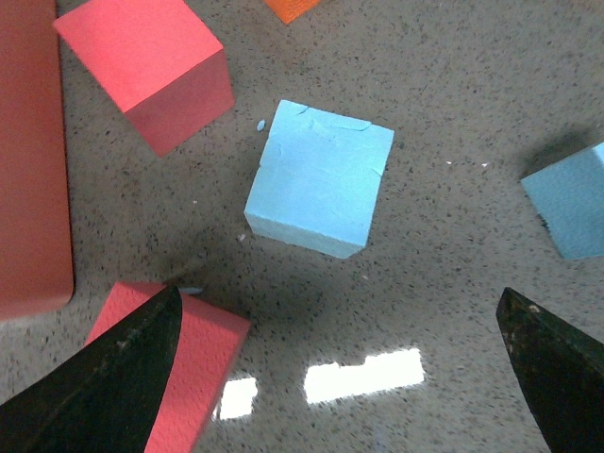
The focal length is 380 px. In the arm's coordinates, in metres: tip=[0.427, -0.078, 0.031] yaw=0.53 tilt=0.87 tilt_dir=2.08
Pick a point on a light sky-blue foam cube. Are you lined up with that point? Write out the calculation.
Light sky-blue foam cube: pixel (315, 188)
Where the gripper would land if lowered straight down: (309, 336)
Gap right in the image ≈ -0.002 m
Gap up in the image ≈ 0.062 m
Image right, in the arm's axes = (cos(yaw), sin(yaw)) = (cos(0.53), sin(0.53)) = (0.863, 0.506)
Image up, in the arm's axes = (-sin(yaw), cos(yaw)) = (-0.506, 0.863)
Move = gap right * image right + gap up * image up = -0.002 * (0.863, 0.506) + 0.062 * (-0.506, 0.863) = (-0.033, 0.052) m
Goal = tip + move = (0.427, -0.078) + (-0.033, 0.052) = (0.394, -0.026) m
Distance to move = sqrt((-0.033)^2 + 0.052^2) = 0.062 m
Lined up (within 0.02 m)? 0.062 >= 0.02, so no
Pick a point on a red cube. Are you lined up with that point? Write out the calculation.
Red cube: pixel (149, 51)
Where the gripper would land if lowered straight down: (309, 336)
Gap right in the image ≈ -0.085 m
Gap up in the image ≈ 0.126 m
Image right, in the arm's axes = (cos(yaw), sin(yaw)) = (cos(0.53), sin(0.53)) = (0.863, 0.506)
Image up, in the arm's axes = (-sin(yaw), cos(yaw)) = (-0.506, 0.863)
Move = gap right * image right + gap up * image up = -0.085 * (0.863, 0.506) + 0.126 * (-0.506, 0.863) = (-0.137, 0.066) m
Goal = tip + move = (0.427, -0.078) + (-0.137, 0.066) = (0.290, -0.012) m
Distance to move = sqrt((-0.137)^2 + 0.066^2) = 0.152 m
Lined up (within 0.02 m)? 0.152 >= 0.02, so no
